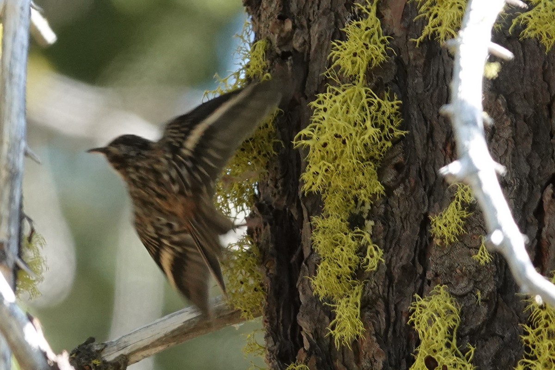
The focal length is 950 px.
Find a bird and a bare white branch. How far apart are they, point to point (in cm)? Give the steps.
Bird: pixel (188, 185), depth ≈ 50.7 cm
Bare white branch: pixel (168, 333), depth ≈ 50.2 cm
Offset in the image plane ≈ 7.9 cm
Depth offset = 50.7 - 50.2 = 0.5 cm
Total distance = √(offset in the image plane² + depth offset²) = √(7.9² + 0.5²) = 7.9 cm
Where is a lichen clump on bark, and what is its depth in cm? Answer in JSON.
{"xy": [244, 181], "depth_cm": 51.6}
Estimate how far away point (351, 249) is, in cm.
44.8
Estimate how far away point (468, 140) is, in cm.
31.3
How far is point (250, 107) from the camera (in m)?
0.473
